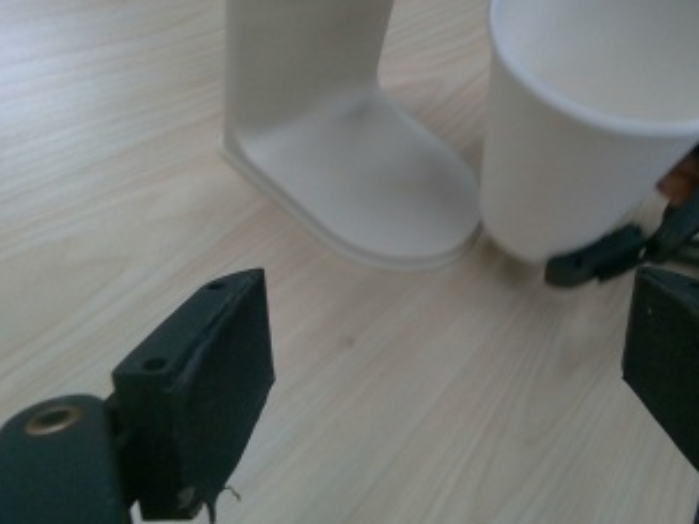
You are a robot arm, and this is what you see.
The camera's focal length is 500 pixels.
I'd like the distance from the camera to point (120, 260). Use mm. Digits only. 212
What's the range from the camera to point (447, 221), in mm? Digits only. 249
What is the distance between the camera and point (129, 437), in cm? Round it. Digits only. 6
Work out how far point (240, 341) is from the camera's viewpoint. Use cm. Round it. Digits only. 8
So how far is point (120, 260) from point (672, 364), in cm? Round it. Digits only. 20
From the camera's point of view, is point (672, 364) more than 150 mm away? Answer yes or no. no
